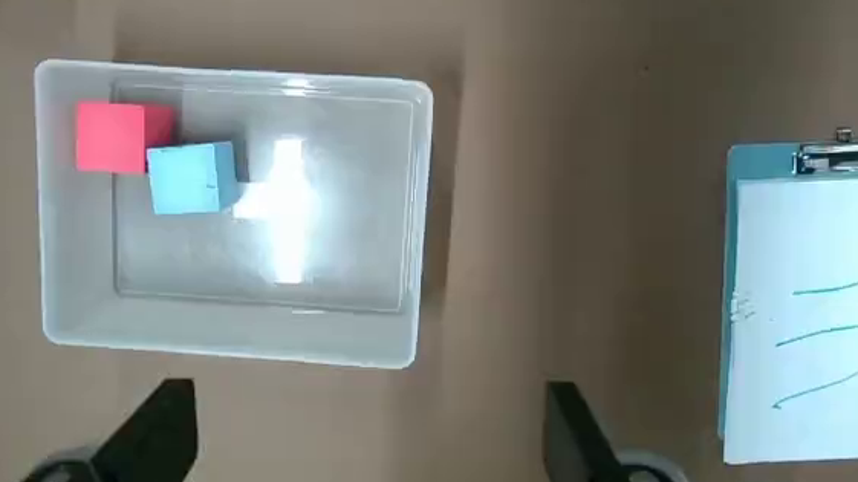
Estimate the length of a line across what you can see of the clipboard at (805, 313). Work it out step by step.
Real size ≈ 33.3 cm
Endpoints: (805, 143), (805, 461)
Apparent size = 461 − 143 = 318 px
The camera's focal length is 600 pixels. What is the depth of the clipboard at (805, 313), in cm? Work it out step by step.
Distance from the camera = focal length × real size / apparent size = 600 × 33.3 / 318 = 62.8 cm
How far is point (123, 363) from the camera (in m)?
0.614
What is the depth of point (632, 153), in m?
0.573
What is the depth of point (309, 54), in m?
0.565
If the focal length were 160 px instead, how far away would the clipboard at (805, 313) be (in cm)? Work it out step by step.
Distance from the camera = focal length × real size / apparent size = 160 × 33.3 / 318 = 16.8 cm
